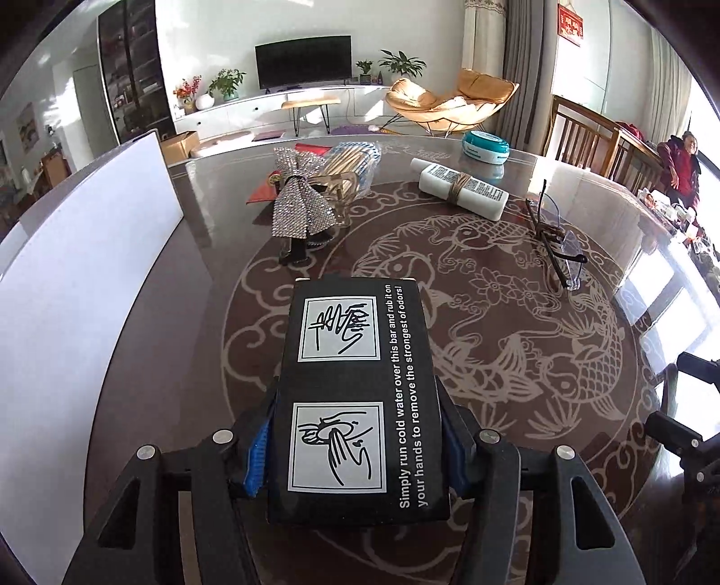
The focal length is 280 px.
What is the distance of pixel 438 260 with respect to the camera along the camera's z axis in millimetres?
191

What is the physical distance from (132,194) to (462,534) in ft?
0.984

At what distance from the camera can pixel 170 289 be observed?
0.178m

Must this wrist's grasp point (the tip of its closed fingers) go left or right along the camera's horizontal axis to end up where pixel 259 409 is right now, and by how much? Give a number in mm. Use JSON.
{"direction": "left", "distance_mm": 33}

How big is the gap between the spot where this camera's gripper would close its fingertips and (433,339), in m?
0.052

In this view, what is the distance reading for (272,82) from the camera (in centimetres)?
191.1

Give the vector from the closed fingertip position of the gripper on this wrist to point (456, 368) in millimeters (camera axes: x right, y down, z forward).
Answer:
(55, -5, 7)

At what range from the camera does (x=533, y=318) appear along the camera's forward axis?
6.18 inches

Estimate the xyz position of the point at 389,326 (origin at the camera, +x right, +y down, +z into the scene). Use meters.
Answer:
(0.015, 0.006, 0.110)

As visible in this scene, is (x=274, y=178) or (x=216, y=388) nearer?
(x=216, y=388)

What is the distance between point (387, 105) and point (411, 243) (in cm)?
269.8

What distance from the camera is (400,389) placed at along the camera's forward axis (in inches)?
3.67

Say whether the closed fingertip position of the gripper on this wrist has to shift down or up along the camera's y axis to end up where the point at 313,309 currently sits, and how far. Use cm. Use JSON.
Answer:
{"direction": "up", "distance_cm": 3.6}

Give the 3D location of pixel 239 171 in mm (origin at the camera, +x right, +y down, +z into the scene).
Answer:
(-152, -188, 314)

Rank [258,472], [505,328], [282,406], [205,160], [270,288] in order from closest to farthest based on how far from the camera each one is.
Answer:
1. [258,472]
2. [282,406]
3. [505,328]
4. [270,288]
5. [205,160]

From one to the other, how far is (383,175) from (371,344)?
0.806 ft

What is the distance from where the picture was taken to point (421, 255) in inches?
7.63

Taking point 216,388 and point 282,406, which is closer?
point 282,406

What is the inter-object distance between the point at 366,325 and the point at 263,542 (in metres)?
0.107

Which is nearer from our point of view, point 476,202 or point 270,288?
point 270,288

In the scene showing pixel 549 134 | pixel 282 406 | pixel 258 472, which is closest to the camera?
pixel 258 472

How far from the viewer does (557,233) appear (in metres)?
0.199

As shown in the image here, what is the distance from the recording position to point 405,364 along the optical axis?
9.9 cm

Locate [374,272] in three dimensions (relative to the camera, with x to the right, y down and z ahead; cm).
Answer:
(1.4, -2.6, 18.3)

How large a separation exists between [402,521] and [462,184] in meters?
0.267

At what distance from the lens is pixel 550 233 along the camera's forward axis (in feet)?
0.684

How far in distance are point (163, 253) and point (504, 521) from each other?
28.6 cm
